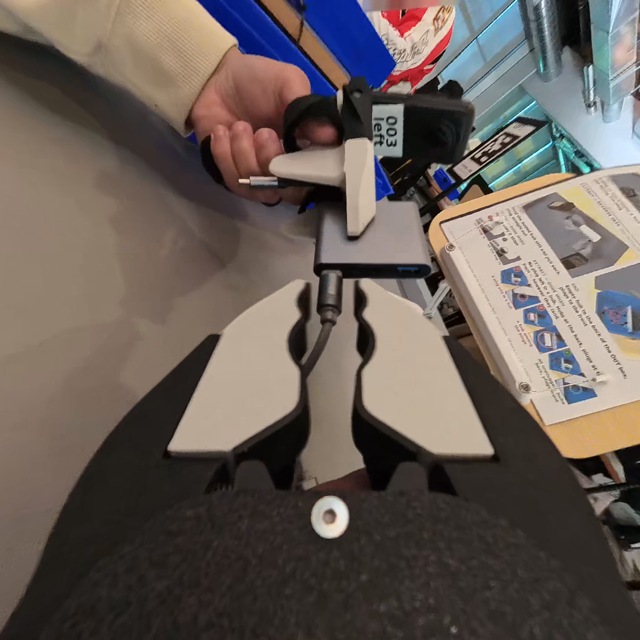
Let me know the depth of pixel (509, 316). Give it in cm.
36.2 centimetres

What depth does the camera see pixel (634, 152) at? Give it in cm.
378.9 centimetres

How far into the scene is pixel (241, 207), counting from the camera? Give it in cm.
33.3 centimetres

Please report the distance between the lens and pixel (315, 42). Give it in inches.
24.5 inches

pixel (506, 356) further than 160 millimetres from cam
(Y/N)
Y

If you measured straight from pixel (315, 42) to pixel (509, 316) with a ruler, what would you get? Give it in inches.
27.0 inches

